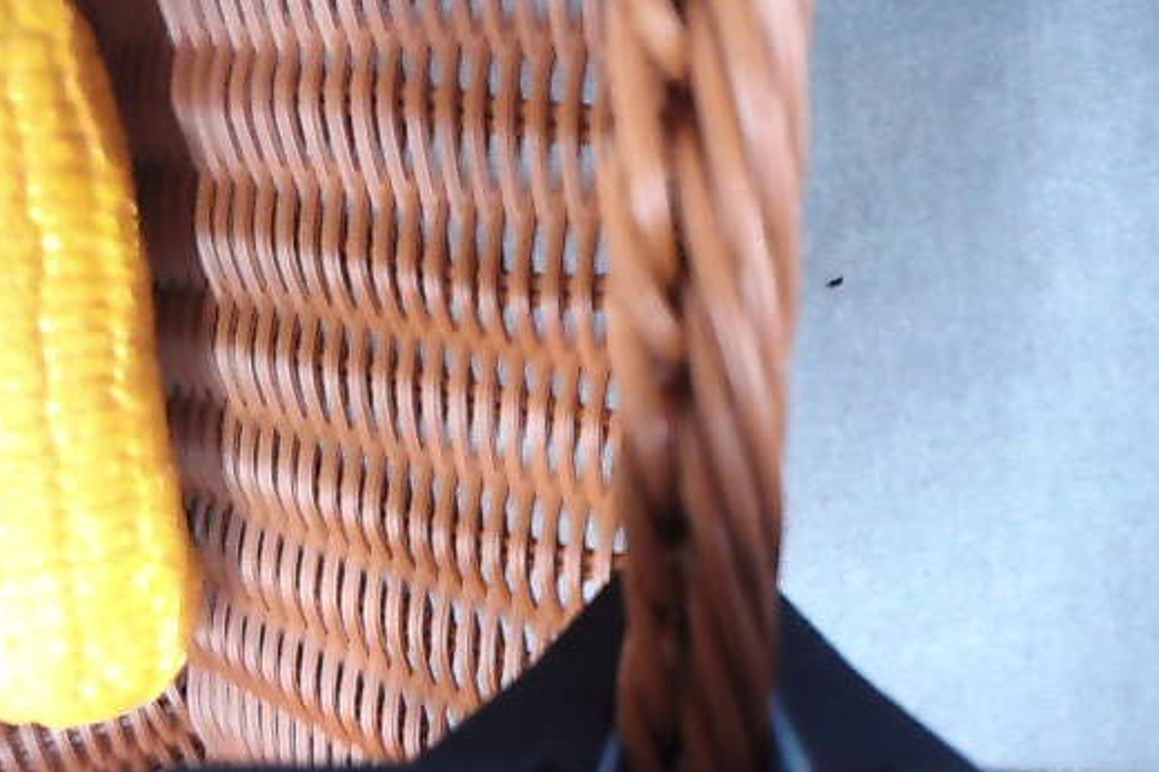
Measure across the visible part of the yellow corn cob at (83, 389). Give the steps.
Physical span ≈ 13.5 cm
Edge pixels: (83, 21), (83, 724)
Span in the image = 724 - 21 = 703 px
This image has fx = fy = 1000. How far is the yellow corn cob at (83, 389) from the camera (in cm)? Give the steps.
Depth = focal length · physical span / span in the image = 1000 · 13.5 / 703 = 19.2 cm
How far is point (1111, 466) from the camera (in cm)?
30.3
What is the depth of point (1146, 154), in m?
0.287
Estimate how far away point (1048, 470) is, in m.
0.306
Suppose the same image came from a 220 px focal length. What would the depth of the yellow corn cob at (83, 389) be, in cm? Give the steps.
Depth = focal length · physical span / span in the image = 220 · 13.5 / 703 = 4.2 cm
